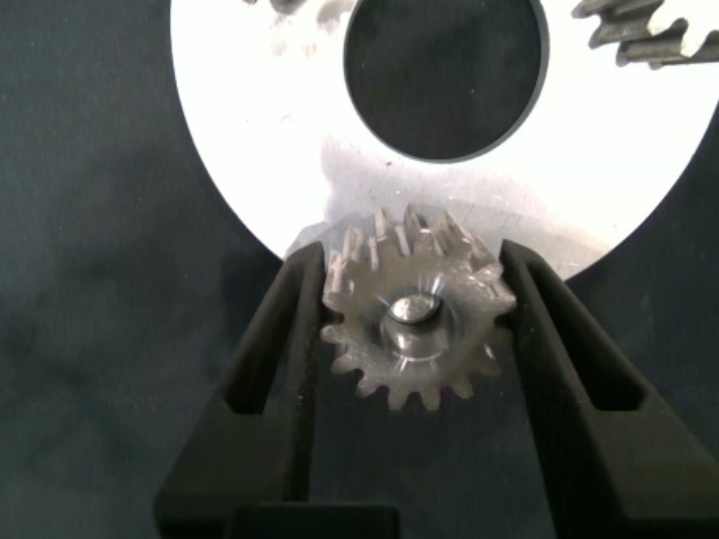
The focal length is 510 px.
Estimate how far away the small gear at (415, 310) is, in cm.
10.5
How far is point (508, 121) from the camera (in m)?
0.13
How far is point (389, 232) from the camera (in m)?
0.11
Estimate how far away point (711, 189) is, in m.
0.14
